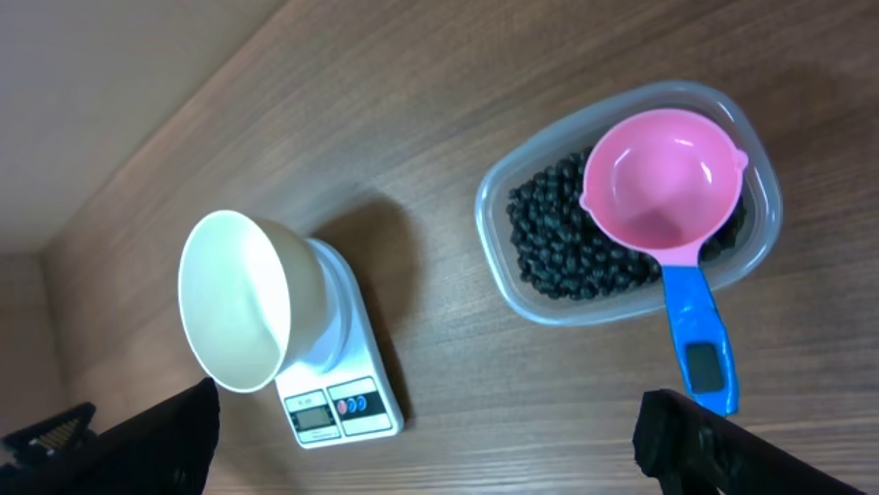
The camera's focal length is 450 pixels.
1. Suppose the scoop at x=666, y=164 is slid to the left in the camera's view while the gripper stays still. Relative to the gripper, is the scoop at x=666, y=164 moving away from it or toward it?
toward it
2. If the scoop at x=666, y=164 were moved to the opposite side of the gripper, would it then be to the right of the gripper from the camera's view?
no
